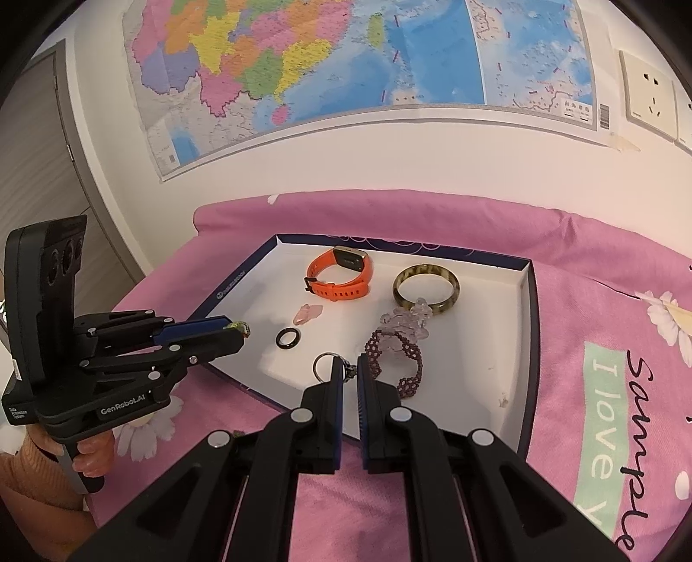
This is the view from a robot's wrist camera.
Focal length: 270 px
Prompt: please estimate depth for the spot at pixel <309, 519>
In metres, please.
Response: around 0.119 m

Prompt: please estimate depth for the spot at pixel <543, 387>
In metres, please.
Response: around 0.144 m

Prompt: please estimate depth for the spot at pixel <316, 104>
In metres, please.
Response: around 0.283 m

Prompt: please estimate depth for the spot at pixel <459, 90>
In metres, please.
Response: around 0.200 m

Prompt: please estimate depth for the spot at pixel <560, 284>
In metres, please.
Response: around 0.197 m

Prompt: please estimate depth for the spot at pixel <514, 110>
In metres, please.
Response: around 0.185 m

